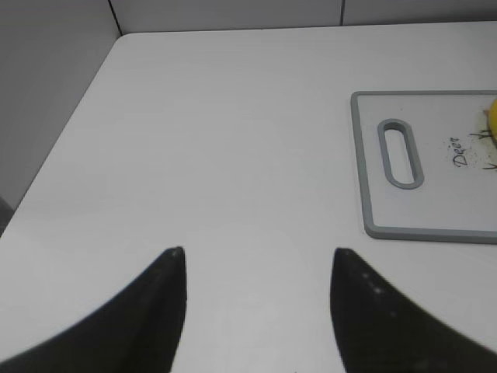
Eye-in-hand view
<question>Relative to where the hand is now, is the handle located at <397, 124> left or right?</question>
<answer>Right.</answer>
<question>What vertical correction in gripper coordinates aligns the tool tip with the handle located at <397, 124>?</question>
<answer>0.036 meters down.</answer>
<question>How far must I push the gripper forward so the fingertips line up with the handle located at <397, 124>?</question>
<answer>0.367 meters.</answer>
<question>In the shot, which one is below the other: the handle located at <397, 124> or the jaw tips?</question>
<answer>The jaw tips.</answer>
